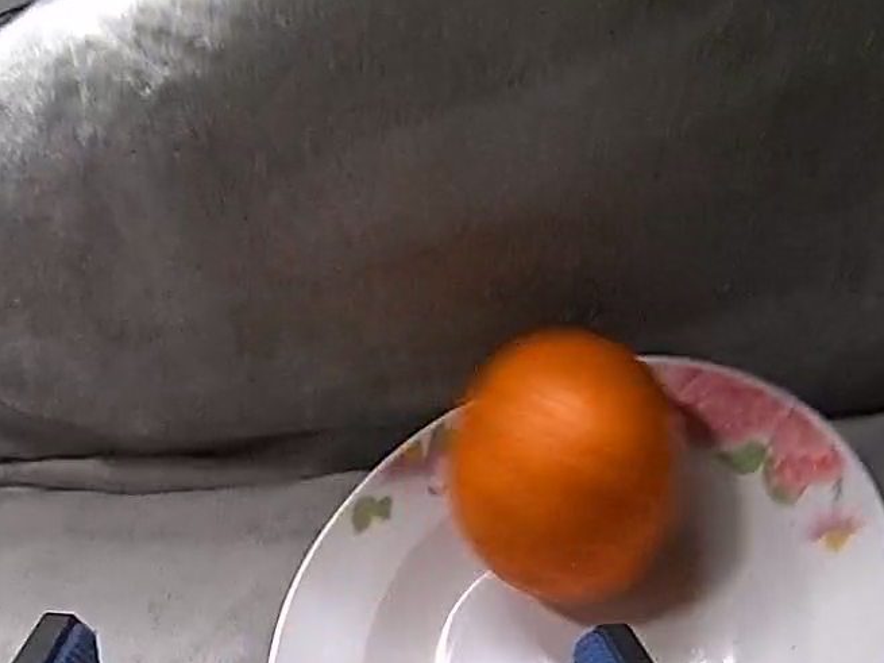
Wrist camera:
- the big orange physical width: 0.06 m.
